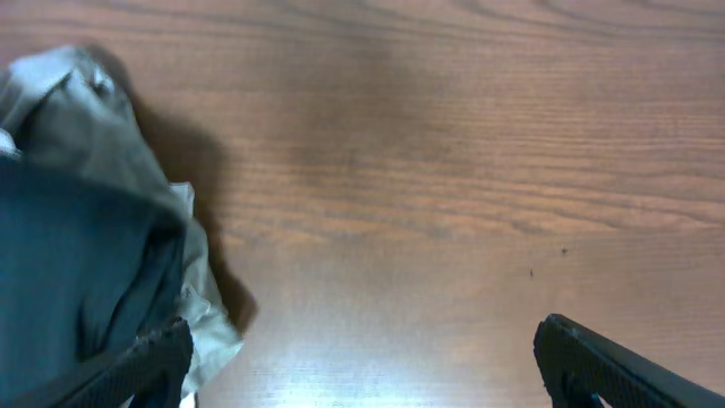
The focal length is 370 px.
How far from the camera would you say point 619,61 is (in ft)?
1.229

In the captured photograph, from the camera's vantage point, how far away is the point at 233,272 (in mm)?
317

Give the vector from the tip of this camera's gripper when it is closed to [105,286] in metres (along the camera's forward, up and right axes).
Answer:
(0.088, -0.007, -0.130)

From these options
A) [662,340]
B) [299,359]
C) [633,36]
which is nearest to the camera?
[299,359]

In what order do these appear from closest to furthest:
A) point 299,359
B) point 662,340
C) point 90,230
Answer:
point 90,230, point 299,359, point 662,340

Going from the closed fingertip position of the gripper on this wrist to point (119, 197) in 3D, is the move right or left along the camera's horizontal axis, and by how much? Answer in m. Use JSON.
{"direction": "left", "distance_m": 0.132}

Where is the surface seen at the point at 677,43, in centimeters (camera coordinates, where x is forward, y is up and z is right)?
(38.3, 16.9, 32.8)

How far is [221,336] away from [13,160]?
15.9 centimetres

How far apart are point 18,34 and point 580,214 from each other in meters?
0.550

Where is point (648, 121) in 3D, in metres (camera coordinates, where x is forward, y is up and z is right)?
(0.366, 0.083, 0.284)

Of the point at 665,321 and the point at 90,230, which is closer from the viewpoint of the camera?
the point at 90,230

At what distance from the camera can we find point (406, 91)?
1.163 feet

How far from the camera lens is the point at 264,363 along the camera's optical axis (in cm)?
30.7

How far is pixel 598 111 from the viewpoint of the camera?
14.35 inches

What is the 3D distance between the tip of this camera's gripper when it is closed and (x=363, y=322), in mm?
233

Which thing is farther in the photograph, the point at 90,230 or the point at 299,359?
the point at 299,359

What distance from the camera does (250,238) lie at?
323mm

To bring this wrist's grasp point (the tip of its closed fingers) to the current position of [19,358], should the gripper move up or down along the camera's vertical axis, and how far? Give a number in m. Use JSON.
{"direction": "down", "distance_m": 0.042}

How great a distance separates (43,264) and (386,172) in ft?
0.811

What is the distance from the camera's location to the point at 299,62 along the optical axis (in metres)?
0.352

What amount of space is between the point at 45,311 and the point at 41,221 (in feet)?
0.142

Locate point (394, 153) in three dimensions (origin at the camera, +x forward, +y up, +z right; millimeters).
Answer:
(344, 47, 27)

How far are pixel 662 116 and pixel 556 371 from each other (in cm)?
40.1

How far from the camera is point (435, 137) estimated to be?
349 millimetres

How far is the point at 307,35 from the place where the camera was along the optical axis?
0.357m

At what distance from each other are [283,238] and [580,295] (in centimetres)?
27.4

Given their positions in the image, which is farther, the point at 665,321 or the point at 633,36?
the point at 633,36
